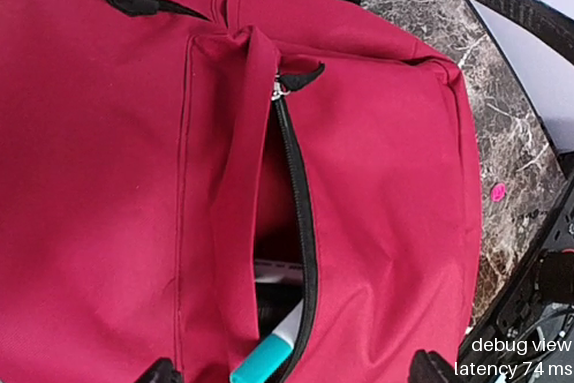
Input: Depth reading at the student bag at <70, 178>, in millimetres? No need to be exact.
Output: 184 mm
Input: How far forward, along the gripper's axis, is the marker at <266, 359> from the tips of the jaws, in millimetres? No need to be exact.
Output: 48 mm
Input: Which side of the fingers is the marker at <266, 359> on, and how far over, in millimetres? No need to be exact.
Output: left by 13 mm
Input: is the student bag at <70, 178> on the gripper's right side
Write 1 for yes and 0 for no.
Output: 0
